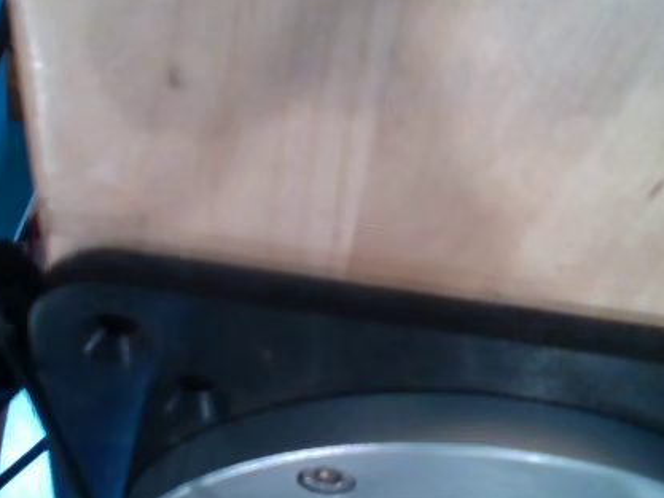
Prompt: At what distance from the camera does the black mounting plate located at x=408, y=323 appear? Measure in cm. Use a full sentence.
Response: From the look of it, the black mounting plate located at x=408, y=323 is 13cm from the camera.

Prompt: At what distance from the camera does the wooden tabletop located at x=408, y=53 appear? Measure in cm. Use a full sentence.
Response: From the look of it, the wooden tabletop located at x=408, y=53 is 11cm from the camera.

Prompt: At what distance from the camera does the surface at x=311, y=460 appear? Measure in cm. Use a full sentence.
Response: From the look of it, the surface at x=311, y=460 is 14cm from the camera.

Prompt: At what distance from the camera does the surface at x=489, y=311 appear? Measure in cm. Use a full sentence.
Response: From the look of it, the surface at x=489, y=311 is 13cm from the camera.

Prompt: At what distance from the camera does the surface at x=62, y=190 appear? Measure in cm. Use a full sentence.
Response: From the look of it, the surface at x=62, y=190 is 12cm from the camera.

